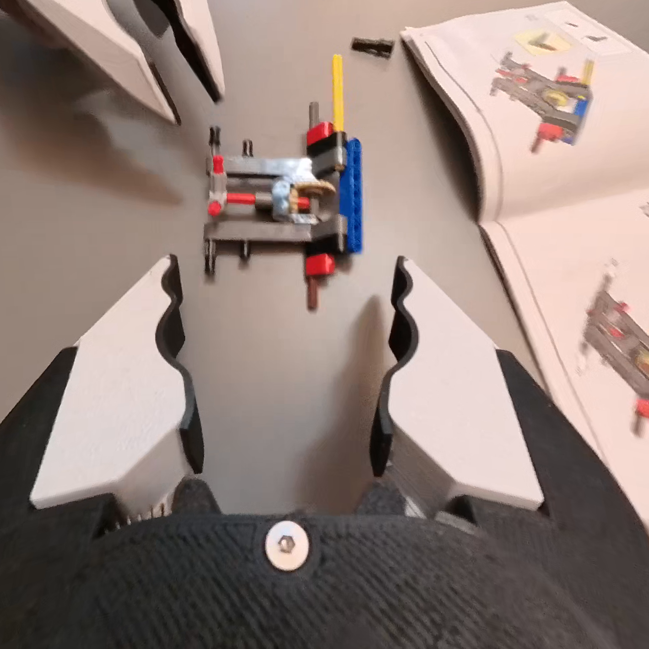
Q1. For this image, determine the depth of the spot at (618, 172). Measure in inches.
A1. 7.4

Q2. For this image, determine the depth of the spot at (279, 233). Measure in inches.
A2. 6.6

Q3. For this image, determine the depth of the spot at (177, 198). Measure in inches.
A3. 7.0

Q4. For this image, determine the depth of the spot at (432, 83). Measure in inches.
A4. 7.6

